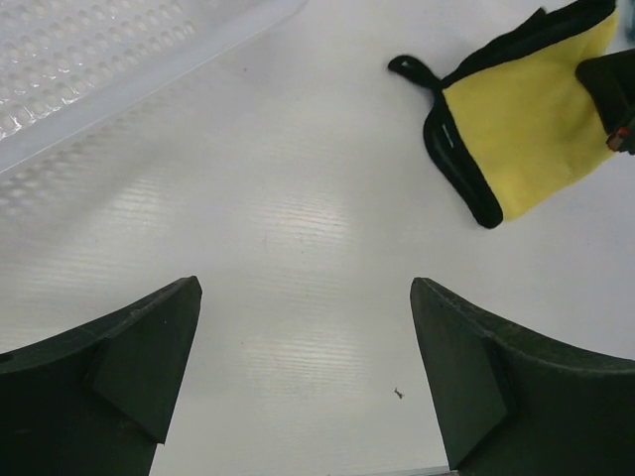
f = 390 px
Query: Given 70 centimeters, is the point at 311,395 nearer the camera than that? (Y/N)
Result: Y
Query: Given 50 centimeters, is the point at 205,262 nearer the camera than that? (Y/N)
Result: Y
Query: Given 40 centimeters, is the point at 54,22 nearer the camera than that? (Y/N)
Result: Y
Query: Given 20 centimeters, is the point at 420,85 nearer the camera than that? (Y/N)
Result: N
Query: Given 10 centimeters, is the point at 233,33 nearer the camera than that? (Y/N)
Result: N
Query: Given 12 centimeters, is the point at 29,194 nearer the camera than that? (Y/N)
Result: N
